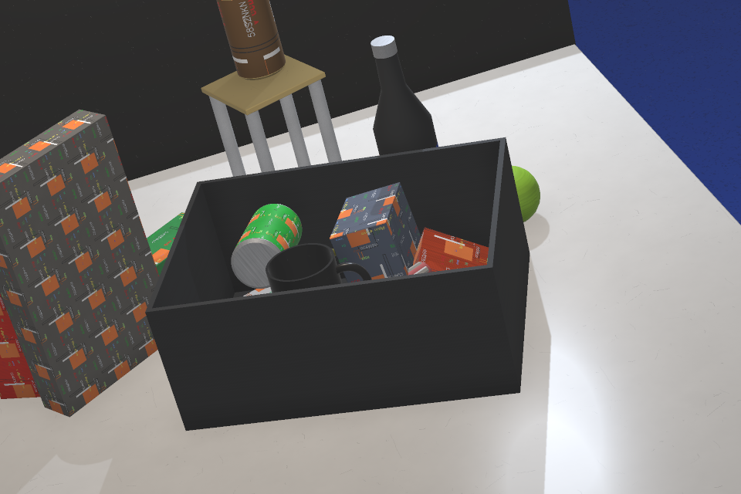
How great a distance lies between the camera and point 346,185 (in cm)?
221.4

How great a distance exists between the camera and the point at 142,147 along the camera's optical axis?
2704 millimetres

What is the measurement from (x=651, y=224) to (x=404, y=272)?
14.66 inches

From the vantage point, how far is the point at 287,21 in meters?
2.664

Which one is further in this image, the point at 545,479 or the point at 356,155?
the point at 356,155

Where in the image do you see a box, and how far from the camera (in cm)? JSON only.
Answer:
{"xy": [74, 262], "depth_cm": 211.4}

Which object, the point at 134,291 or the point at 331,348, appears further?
the point at 134,291

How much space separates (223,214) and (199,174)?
0.403 metres

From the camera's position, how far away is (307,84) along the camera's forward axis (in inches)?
89.60

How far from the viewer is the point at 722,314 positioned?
2.033 metres

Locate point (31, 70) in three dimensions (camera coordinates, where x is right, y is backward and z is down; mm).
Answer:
(-504, -2609, -262)

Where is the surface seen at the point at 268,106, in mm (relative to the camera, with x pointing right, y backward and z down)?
(-158, -2720, -217)

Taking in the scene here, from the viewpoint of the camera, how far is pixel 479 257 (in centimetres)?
217.0

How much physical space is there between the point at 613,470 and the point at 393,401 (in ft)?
0.971

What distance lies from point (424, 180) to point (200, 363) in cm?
38.5

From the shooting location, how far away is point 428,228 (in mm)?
2189

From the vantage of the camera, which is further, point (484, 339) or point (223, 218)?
point (223, 218)

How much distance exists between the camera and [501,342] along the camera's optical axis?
1.956 metres
